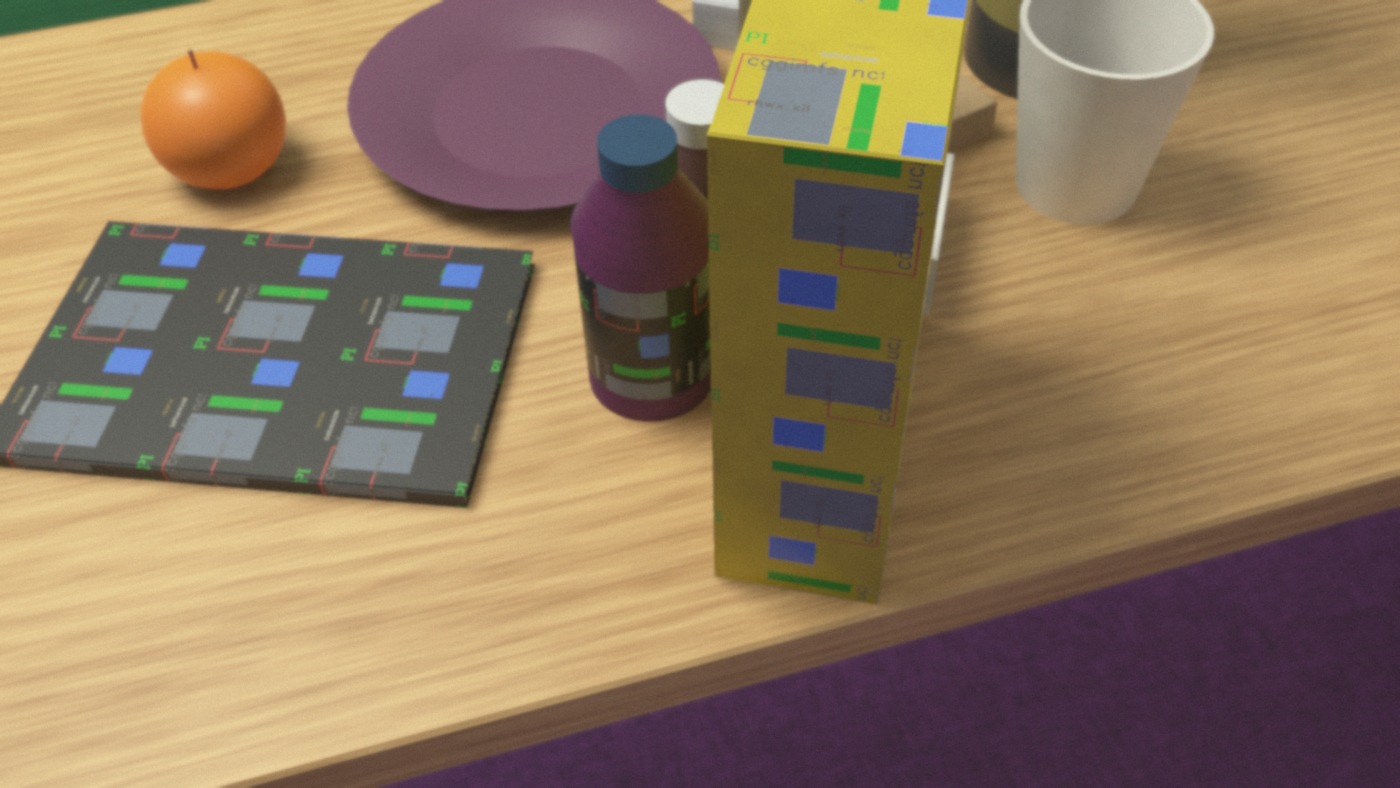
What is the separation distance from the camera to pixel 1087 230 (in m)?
0.67

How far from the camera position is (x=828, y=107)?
0.38m

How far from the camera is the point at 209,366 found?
609 millimetres

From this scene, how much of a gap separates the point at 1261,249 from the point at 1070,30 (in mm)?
138

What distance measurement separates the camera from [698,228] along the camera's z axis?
53.4cm

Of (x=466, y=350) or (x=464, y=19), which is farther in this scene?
(x=464, y=19)

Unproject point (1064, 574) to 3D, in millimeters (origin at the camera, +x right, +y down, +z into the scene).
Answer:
(145, 72, 552)

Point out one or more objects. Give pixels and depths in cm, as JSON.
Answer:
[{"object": "cube", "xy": [717, 22], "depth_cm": 75.7}, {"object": "box", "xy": [822, 278], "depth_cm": 40.9}]

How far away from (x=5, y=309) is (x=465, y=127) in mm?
238

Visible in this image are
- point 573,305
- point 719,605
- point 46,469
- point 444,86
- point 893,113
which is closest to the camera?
point 893,113

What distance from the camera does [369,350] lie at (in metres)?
0.61

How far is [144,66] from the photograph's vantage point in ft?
2.52

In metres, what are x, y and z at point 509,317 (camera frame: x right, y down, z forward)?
(-0.086, -0.035, 0.625)

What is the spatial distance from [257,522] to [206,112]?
0.21 meters

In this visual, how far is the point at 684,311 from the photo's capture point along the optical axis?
55.2 cm

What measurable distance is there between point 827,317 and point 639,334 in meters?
0.15

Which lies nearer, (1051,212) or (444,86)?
(1051,212)

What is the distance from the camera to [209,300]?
636 millimetres
